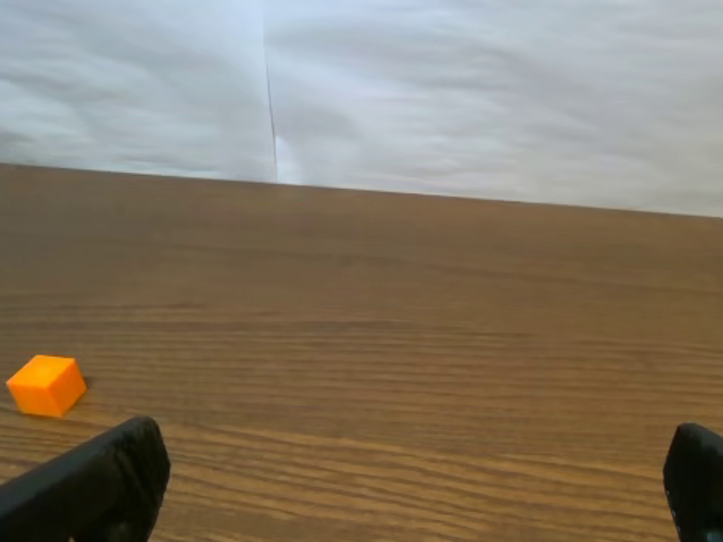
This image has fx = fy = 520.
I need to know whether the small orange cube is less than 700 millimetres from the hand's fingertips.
yes
